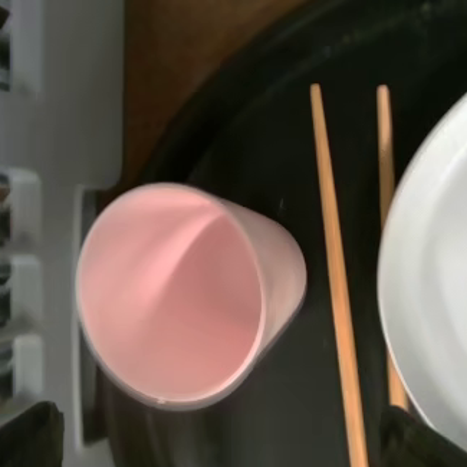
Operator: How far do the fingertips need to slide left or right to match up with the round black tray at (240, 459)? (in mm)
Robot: Right: 13 millimeters
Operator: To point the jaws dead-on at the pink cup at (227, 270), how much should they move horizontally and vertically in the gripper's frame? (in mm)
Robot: Right: 5 millimeters, down: 29 millimeters
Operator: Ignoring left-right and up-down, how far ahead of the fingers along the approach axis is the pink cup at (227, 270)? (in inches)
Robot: 5.2 inches
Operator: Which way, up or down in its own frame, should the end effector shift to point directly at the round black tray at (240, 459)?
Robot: Down
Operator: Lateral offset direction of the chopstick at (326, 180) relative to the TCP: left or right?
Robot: Right
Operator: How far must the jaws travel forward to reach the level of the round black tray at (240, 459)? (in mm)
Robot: 110 millimeters
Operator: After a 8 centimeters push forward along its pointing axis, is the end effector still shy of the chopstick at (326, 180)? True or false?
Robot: True
